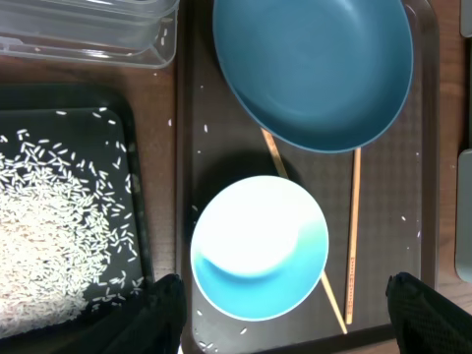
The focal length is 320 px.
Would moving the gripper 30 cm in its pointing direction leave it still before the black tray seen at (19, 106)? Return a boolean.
false

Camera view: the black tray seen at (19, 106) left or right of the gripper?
left

